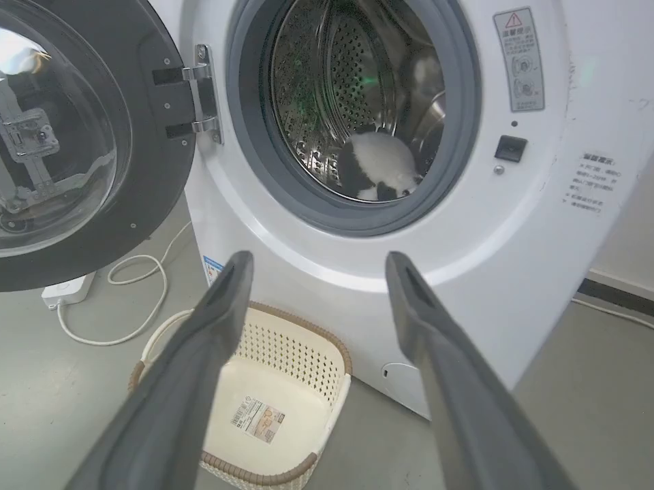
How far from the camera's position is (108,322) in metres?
0.74

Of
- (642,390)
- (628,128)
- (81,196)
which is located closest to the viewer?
(628,128)

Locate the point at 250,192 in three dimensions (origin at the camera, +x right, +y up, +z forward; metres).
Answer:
(-0.125, 0.087, 0.566)

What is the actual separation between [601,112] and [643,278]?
700mm

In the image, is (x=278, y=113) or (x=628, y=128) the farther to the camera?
(x=278, y=113)

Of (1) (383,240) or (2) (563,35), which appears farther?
(1) (383,240)

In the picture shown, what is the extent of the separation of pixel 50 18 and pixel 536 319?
2.069 ft

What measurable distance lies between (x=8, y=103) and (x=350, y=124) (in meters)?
0.54

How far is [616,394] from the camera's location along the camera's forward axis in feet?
2.00

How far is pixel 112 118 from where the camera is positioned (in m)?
0.43

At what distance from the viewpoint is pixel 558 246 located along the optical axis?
322 mm

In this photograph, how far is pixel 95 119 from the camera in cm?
41.6

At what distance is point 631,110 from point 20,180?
0.62m

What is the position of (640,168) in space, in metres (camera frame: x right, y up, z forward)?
(0.246, 0.060, 0.265)

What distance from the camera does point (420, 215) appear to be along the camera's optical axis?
41.4 centimetres

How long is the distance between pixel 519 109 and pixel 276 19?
0.33 meters

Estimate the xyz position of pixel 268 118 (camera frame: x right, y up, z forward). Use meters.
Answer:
(-0.091, 0.200, 0.544)

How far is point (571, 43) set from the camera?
26.1cm

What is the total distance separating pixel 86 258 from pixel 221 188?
0.24 m

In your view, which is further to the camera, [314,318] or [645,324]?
[645,324]

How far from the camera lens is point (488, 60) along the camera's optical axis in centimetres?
31.1

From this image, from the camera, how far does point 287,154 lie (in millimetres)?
570

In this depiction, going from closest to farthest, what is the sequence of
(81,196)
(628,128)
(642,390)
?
(628,128) < (81,196) < (642,390)
